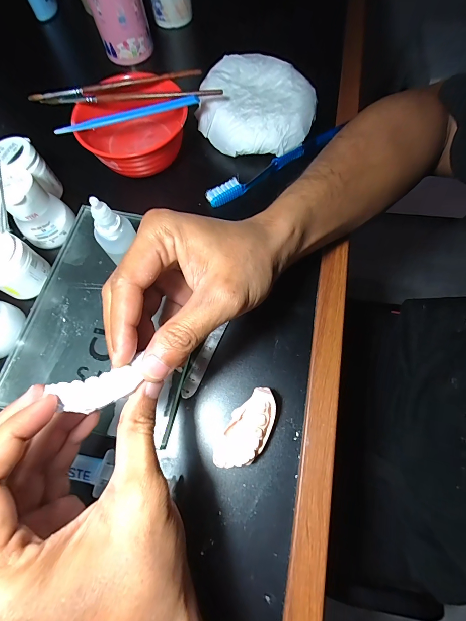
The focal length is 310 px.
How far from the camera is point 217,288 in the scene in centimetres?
17.1

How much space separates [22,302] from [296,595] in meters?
0.319

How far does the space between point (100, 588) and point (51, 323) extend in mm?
204

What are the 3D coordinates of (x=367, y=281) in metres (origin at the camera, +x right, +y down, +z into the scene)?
(0.503, -0.110, 1.148)

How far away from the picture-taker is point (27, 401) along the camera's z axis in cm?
16.2

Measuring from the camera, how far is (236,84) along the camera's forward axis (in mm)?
325

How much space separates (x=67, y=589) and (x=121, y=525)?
0.027 metres

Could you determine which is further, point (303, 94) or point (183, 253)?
point (303, 94)

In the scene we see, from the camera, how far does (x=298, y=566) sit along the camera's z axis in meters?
0.206

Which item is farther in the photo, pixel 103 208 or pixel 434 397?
pixel 434 397

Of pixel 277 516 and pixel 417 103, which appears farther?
pixel 417 103

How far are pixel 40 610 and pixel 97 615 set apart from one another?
22 mm

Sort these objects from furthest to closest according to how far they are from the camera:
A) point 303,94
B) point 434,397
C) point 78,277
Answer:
point 434,397
point 303,94
point 78,277

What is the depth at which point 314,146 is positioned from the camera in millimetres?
330

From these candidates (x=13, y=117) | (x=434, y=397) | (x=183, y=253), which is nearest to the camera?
(x=183, y=253)

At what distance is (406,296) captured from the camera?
44.35 inches

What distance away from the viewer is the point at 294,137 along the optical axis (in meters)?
0.317

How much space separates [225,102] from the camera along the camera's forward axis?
0.317 m

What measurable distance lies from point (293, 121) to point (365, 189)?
0.124 m

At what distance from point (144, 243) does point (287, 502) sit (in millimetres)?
206

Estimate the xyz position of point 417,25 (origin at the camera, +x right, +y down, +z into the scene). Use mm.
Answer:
(484, -747, 803)

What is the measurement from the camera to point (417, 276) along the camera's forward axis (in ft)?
3.634

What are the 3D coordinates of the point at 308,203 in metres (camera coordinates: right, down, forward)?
(0.055, -0.077, 0.220)
